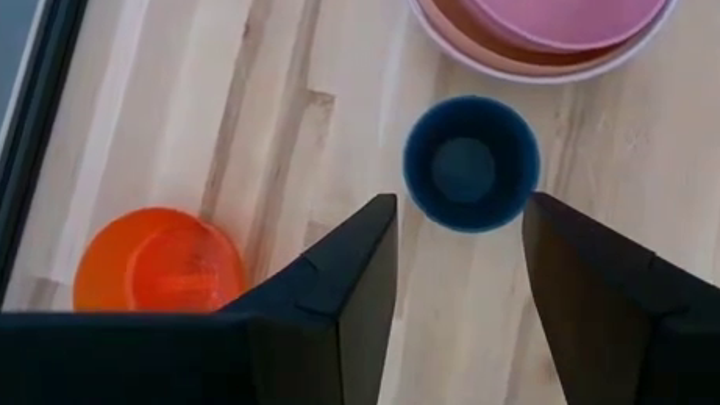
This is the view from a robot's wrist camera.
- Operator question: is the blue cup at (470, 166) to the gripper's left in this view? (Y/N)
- N
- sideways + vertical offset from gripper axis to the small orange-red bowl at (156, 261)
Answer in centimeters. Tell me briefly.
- Move the gripper 21.0 cm left and 17.8 cm down.
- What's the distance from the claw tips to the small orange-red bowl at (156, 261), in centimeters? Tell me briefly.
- It's 36.8 cm.
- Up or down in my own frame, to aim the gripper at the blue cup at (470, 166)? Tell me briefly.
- You'd move down.
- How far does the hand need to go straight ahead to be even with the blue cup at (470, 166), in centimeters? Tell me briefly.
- Roughly 25.4 cm ahead of the tips.
